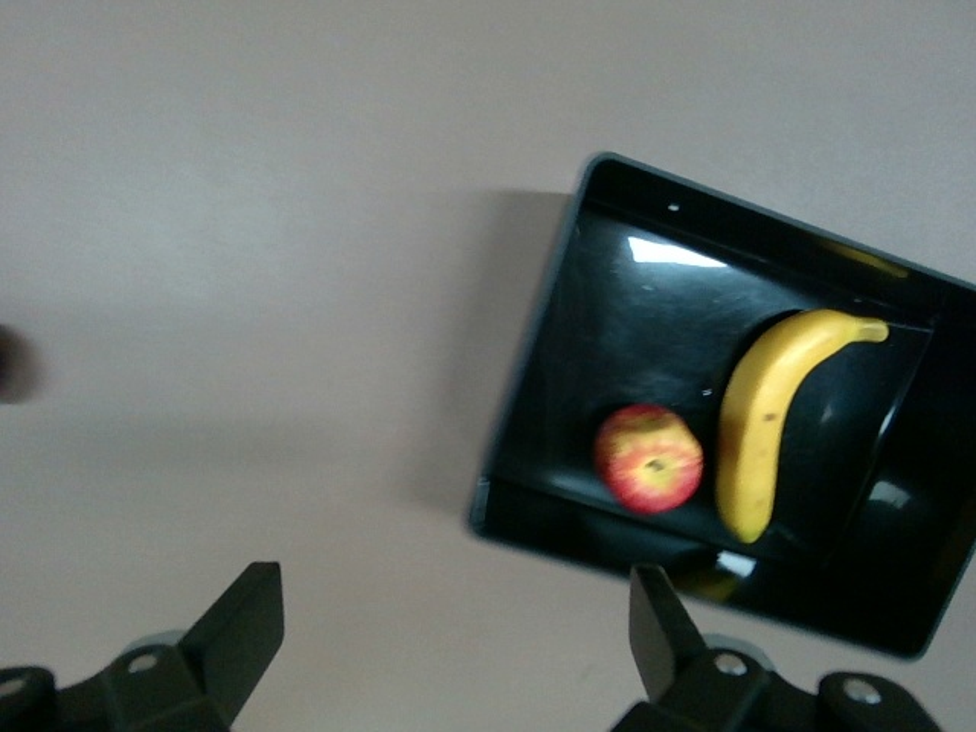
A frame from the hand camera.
**To get the banana at (787,351) more centred, should the arm rotate the camera a bit right?**
Yes.

**Does hugging the left side of the frame give less or more clearance from the banana at (787,351) than hugging the right side?**
More.

